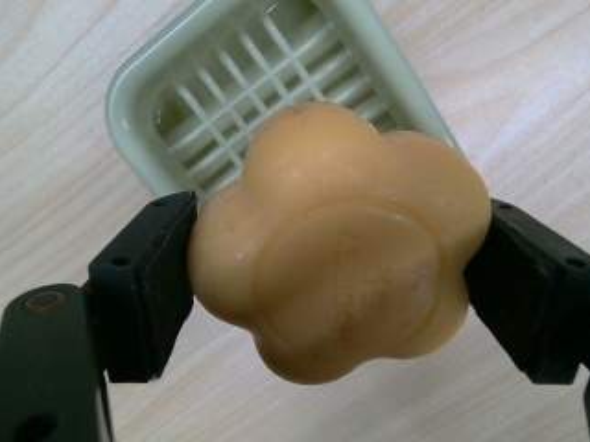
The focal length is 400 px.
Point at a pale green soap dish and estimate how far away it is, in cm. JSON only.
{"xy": [247, 58], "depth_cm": 13.1}
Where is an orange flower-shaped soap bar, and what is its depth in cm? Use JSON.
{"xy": [336, 240], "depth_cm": 7.5}
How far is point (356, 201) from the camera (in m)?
0.07
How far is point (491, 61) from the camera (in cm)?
14.4
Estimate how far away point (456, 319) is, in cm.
9.0
